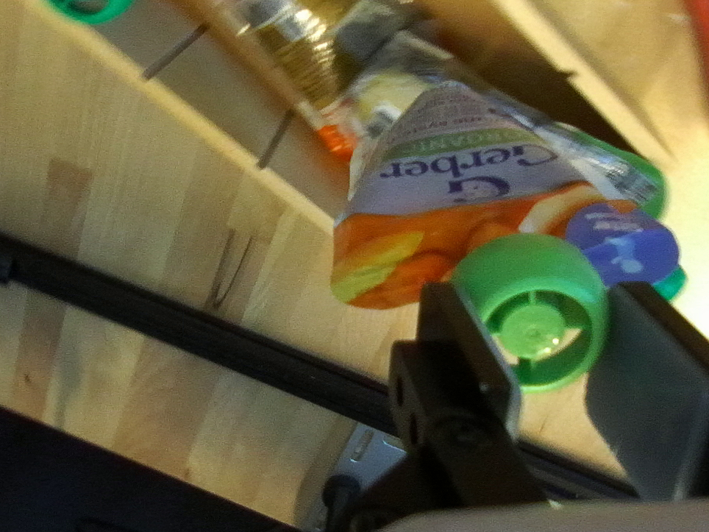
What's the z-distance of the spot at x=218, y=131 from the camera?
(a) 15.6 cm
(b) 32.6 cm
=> (b)
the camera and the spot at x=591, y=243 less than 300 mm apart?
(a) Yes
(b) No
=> (a)
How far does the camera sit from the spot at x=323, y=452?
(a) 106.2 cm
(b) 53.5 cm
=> (b)
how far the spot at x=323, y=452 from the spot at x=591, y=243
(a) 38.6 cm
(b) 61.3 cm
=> (a)
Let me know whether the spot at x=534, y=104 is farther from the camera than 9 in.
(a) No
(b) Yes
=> (b)
